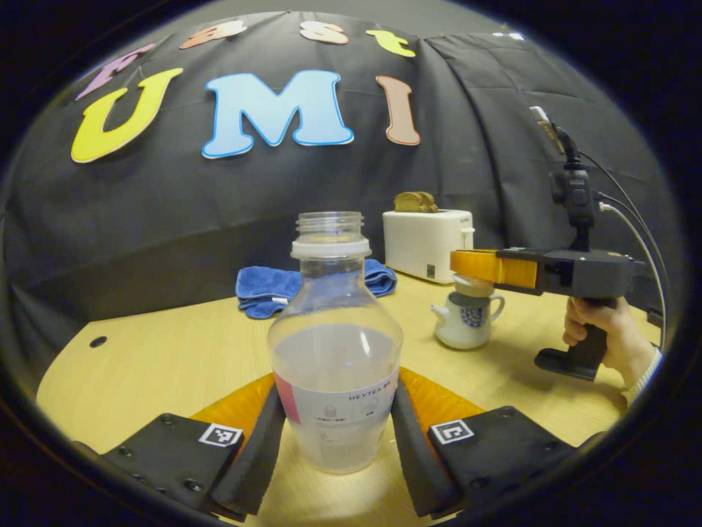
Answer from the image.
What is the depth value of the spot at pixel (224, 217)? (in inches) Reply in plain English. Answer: The estimated depth of the spot at pixel (224, 217) from the camera is 19.3 inches.
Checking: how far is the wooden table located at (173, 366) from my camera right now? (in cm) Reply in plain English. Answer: The depth of the wooden table located at (173, 366) is 26.8 centimetres.
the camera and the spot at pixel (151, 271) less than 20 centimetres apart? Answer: nope
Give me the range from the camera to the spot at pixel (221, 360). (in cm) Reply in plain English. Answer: The depth of the spot at pixel (221, 360) is 30.3 centimetres.
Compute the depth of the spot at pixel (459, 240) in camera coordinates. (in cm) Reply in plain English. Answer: In this image, the depth of the spot at pixel (459, 240) is roughly 48.3 centimetres.
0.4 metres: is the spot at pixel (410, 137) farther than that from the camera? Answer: yep
